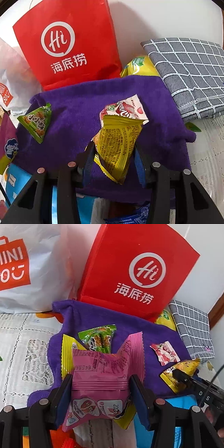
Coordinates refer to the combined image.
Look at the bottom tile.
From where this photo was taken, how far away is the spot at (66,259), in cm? 19.9
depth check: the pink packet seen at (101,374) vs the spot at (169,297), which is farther spot at (169,297)
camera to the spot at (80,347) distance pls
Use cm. 13.2
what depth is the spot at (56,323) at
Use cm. 24.1
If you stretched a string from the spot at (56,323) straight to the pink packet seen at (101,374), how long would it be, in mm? 185
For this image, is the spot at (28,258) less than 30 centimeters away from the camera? yep
